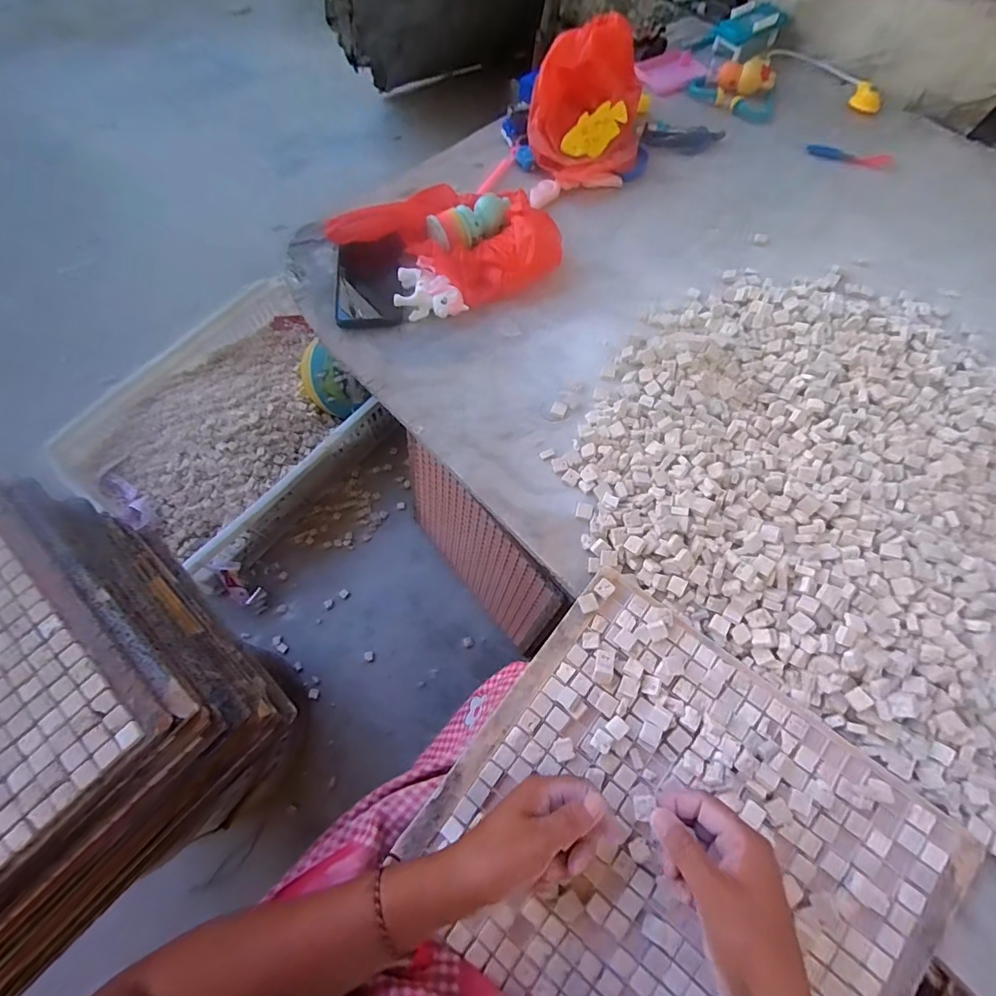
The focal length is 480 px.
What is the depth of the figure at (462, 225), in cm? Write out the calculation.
Endpoints: (428, 236), (510, 204)
Physical size ≈ 11.1 cm
Size in the image = √((510 - 428)² + (236 - 204)²) = 88 px
Depth = focal length × physical size / size in the image = 480 × 11.1 / 88 = 60.5 cm
